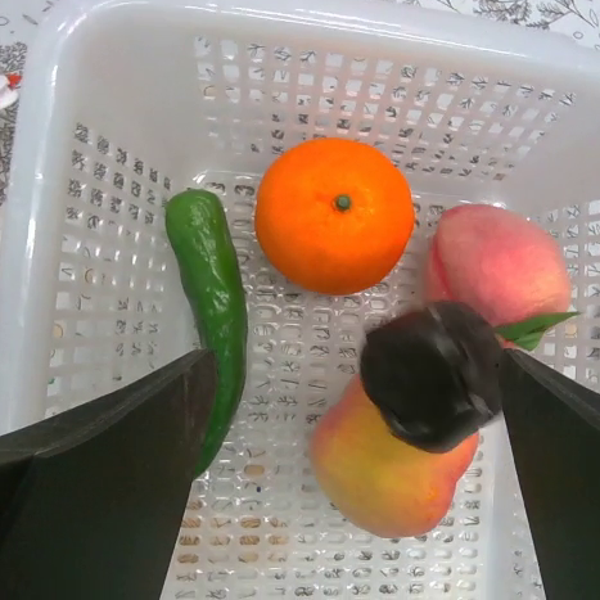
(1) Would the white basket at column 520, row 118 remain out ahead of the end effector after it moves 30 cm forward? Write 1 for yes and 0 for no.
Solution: 0
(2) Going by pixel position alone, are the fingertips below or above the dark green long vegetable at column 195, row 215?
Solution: below
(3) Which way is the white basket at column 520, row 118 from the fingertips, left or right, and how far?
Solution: right: 7.5 cm
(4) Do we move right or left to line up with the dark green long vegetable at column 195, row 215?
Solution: left
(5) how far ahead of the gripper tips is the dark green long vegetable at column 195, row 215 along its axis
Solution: 10.6 cm
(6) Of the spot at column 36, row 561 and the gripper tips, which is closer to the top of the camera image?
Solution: the gripper tips
